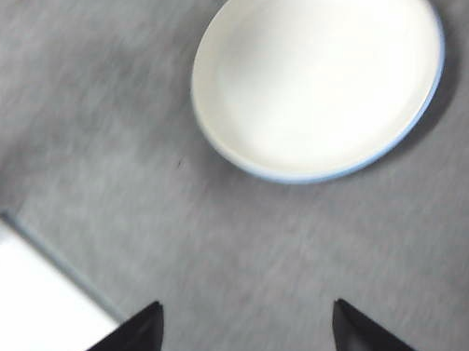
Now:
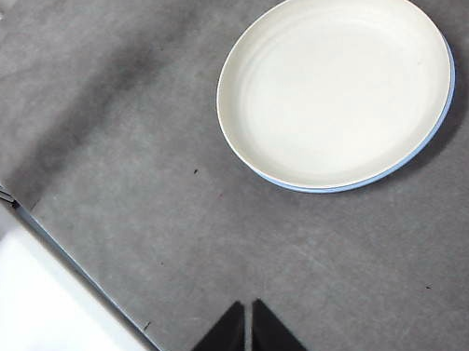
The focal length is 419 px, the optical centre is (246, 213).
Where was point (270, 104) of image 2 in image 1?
[252, 88]
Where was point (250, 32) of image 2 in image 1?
[226, 12]
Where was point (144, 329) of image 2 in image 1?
hidden
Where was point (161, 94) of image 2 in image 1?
[139, 85]
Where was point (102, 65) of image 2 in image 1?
[76, 58]
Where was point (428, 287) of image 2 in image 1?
[427, 271]
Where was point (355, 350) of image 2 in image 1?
hidden
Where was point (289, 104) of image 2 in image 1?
[272, 87]
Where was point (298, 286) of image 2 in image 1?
[293, 278]
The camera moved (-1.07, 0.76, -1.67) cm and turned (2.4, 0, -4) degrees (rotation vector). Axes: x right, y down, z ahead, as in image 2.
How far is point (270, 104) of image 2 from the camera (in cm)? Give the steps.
Same point in image 1: (252, 88)
Lens distortion: small
Without the rotation = (252, 88) rotated by (-2.4, 0, 4) degrees = (260, 108)
Disparity in x = 260 - 270 = -10 px
Pixels from centre = 260 - 246 = 14 px
Depth = (focal length * move right - pixels from centre * move ahead) / disparity = (419 * (-1.07) - 14 * (-1.67)) / (-10) = (-448.33 - (-23.38)) / (-10) = -424.95 / (-10) = 42.5 cm
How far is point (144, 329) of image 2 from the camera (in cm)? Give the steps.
Same point in image 1: hidden, so can't triangulate
Depth ~ 38.9 cm
